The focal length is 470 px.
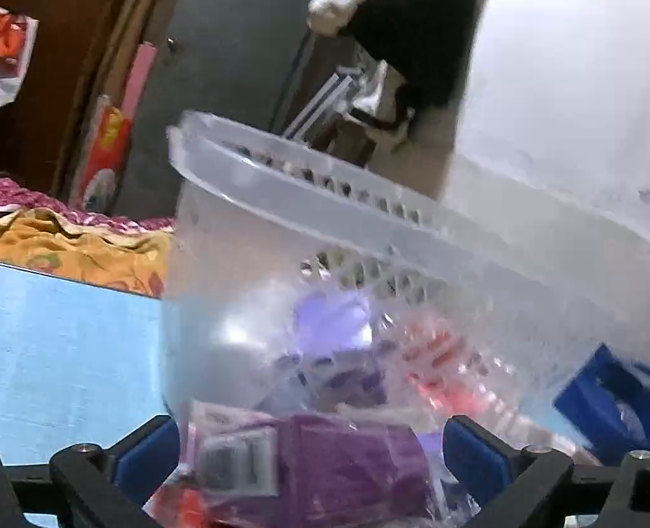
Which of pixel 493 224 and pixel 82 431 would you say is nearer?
pixel 82 431

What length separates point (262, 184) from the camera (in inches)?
6.01

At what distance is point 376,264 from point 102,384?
0.479ft

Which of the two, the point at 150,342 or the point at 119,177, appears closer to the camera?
the point at 150,342

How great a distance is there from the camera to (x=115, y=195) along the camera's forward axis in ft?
7.64

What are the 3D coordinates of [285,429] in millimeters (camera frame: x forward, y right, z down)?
(123, -11, 45)

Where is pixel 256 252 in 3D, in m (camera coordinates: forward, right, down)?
(0.161, -0.023, -0.004)

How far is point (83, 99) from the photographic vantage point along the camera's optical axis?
6.508 ft

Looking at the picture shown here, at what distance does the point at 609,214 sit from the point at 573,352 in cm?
71.6

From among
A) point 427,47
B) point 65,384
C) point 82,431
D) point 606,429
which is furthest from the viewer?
point 427,47

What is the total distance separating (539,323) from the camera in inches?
8.17

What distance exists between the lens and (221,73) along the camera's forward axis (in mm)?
2371

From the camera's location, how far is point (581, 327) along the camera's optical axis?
22.3 cm

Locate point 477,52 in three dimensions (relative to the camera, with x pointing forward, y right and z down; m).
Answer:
(1.221, 0.440, -0.618)

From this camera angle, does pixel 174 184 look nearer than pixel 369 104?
No

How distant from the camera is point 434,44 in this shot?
1.20 metres

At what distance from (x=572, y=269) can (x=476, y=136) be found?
48.4 centimetres

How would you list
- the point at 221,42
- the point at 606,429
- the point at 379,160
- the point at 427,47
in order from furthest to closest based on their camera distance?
the point at 221,42
the point at 379,160
the point at 427,47
the point at 606,429

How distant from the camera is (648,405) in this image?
2.051 feet

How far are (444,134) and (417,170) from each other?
0.14 m

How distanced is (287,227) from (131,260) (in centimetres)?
82.2

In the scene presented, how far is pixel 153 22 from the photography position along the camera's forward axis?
7.160 ft

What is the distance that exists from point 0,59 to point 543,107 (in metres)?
2.07
